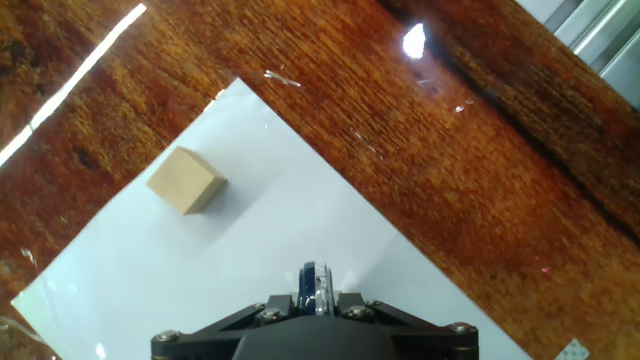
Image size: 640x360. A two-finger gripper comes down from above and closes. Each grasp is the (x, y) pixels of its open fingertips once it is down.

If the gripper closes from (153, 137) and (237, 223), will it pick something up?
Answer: Yes

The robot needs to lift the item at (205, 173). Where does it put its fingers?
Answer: [[162, 155], [223, 209]]

